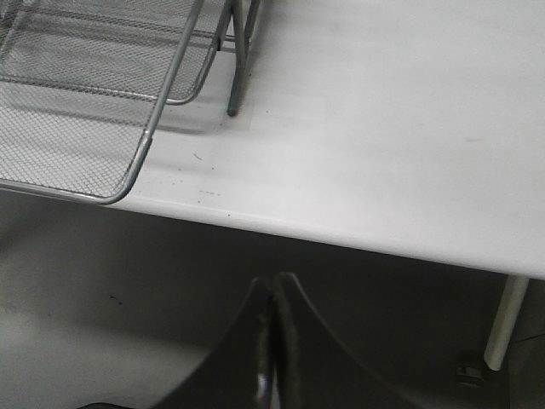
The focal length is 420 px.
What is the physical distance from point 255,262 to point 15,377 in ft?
2.188

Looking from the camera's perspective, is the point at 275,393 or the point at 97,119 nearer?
the point at 275,393

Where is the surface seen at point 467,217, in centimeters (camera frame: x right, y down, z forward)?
(17.9, 2.1, 38.1)

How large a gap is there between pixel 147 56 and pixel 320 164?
8.98 inches

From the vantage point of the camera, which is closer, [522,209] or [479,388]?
[522,209]

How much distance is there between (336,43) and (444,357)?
830 millimetres

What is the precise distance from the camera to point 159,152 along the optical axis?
419mm

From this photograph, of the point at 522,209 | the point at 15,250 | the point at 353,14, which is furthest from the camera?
the point at 15,250

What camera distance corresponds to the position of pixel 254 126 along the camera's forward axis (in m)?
0.431

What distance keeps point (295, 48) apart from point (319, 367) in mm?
451

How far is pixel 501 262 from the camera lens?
0.364m

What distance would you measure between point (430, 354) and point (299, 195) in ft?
2.618

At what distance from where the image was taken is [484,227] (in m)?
0.377

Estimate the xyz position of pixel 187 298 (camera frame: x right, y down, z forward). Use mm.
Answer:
(-221, 280, 1132)

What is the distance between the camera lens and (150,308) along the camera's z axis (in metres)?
1.125

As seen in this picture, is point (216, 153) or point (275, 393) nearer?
point (275, 393)

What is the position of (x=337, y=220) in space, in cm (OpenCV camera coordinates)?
(6.2, 2.3, 38.3)

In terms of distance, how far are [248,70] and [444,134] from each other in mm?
217

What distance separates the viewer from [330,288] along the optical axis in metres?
1.070

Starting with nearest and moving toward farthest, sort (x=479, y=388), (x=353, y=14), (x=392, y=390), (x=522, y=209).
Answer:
(x=392, y=390) < (x=522, y=209) < (x=353, y=14) < (x=479, y=388)

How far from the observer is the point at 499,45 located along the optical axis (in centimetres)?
47.1

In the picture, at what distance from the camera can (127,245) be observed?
3.919ft

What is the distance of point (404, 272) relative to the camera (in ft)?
3.095
